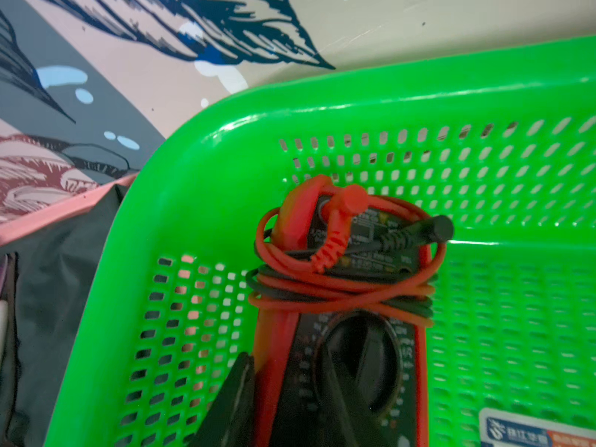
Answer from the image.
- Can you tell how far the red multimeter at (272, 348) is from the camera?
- 3.2 inches.
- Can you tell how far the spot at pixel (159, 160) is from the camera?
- 4.2 inches.
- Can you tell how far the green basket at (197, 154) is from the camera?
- 4.2 inches.
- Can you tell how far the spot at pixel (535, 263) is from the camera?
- 5.8 inches.
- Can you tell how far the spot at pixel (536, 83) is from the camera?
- 3.4 inches.
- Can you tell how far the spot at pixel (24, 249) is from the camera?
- 9.2 inches.
